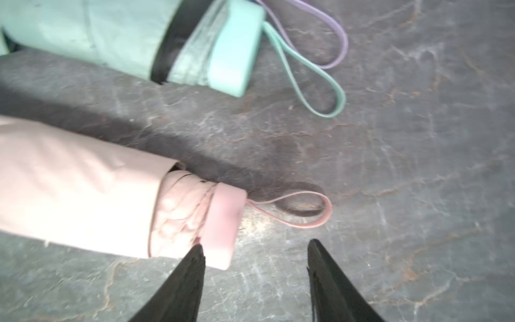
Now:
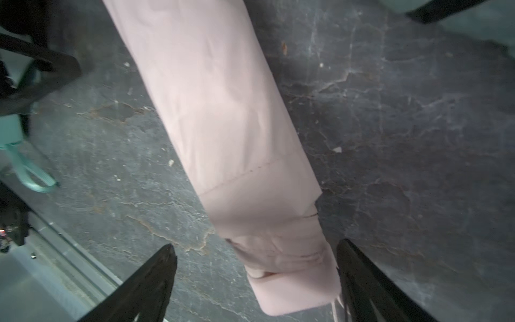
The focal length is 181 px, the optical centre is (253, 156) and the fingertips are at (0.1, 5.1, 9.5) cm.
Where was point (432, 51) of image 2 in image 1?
[187, 93]
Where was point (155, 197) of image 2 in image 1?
[43, 285]
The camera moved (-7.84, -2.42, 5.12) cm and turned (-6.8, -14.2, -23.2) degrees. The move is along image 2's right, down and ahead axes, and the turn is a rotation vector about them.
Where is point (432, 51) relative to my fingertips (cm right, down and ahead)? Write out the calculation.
Same point in image 1: (187, 93)
Lens distortion: small
Without the rotation = (187, 93) rotated by (6.8, 14.2, 23.2) degrees = (265, 59)
Disparity in x = 265 − 432 = -167 px
Pixels from centre = 265 − 253 = 12 px
Depth = (focal length × move right − pixels from centre × move ahead) / disparity = (181 × (-7.84) − 12 × 5.12) / (-167) = (-1419.04 − 61.44) / (-167) = -1480.48 / (-167) = 8.9 cm
Right of the camera ≈ 8.8 cm
Down from the camera ≈ -4.8 cm
Offset = (right, down, depth) − fingertips = (8.8, -4.8, 8.9) − (0.1, 5.1, 9.5) = (8.7, -9.9, -0.6) cm
Between the fingers? no
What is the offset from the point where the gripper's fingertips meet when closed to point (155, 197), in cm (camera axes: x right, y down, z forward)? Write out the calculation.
Same point in image 1: (43, 285)
Lens distortion: small
Without the rotation = (43, 285) rotated by (6.8, 14.2, 23.2) degrees = (112, 172)
Disparity in x = 112 − 155 = -43 px
Pixels from centre = 112 − 253 = -141 px
Depth = (focal length × move right − pixels from centre × move ahead) / disparity = (181 × (-7.84) − (-141) × 5.12) / (-43) = (-1419.04 − (-721.92)) / (-43) = -697.12 / (-43) = 16.2 cm
Right of the camera ≈ -8.8 cm
Down from the camera ≈ 3.4 cm
Offset = (right, down, depth) − fingertips = (-8.8, 3.4, 16.2) − (0.1, 5.1, 9.5) = (-8.9, -1.7, 6.7) cm
Between the fingers? no
